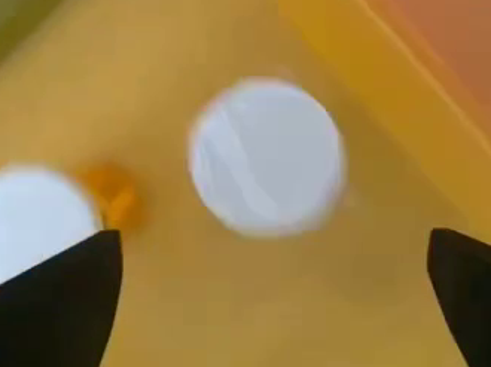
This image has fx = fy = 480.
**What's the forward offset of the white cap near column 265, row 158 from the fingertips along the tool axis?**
Around 0.037 m forward.

